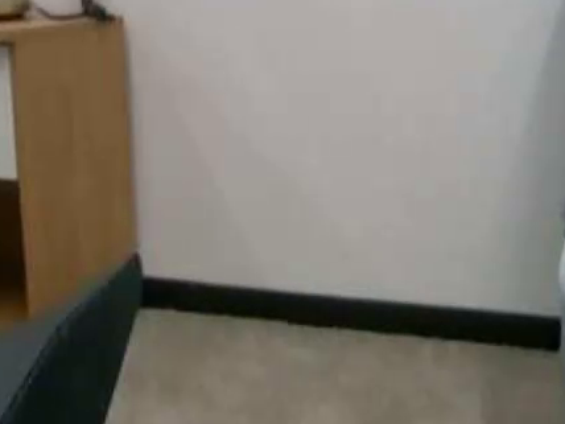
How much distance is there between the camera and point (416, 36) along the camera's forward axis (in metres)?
1.104

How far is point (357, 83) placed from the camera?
1148 mm

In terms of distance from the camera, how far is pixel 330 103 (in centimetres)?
116.7

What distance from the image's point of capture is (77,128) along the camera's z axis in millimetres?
1091

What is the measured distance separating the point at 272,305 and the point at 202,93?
33.0cm

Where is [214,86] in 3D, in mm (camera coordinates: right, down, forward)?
(-122, -175, 1219)

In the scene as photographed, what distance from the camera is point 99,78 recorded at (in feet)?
3.755

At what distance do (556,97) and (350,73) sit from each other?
35.8 cm

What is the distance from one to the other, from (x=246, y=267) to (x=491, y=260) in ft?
1.520

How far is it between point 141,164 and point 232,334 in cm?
30.5

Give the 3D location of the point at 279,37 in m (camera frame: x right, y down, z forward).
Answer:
(-0.003, -0.236, 1.168)

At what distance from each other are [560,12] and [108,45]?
2.557 ft

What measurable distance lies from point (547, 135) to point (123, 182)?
772 mm

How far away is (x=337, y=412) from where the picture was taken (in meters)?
1.013

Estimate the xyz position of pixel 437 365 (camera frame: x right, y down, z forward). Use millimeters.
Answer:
(271, 199, 1115)

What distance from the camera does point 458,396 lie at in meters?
1.036

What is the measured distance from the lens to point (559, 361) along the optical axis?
1116 mm

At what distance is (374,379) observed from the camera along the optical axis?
108.9 centimetres
